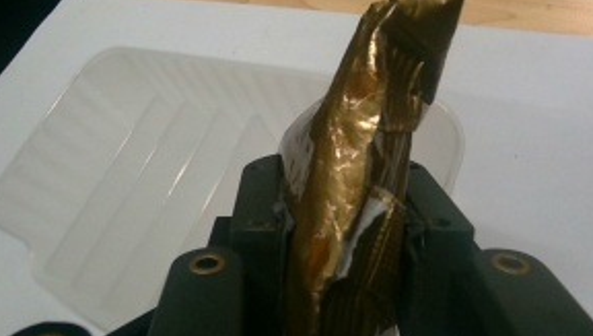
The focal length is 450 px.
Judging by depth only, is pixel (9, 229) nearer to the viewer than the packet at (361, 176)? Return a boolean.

False

